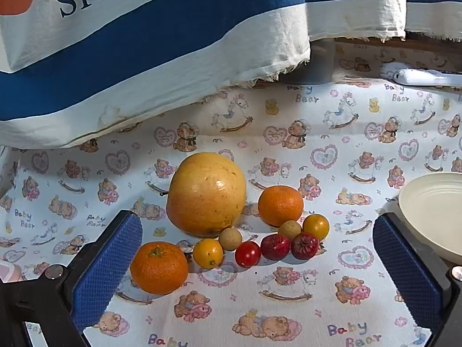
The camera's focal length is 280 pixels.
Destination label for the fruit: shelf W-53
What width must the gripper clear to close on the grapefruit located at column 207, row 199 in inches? 2.9 in
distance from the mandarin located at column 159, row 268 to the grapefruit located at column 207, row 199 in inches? 3.0 in
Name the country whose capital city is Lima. Peru
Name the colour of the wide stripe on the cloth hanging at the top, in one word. Blue
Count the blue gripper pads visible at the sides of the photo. There are two blue gripper pads.
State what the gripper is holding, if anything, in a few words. Nothing, it is empty.
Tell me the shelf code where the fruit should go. Shelf W-53
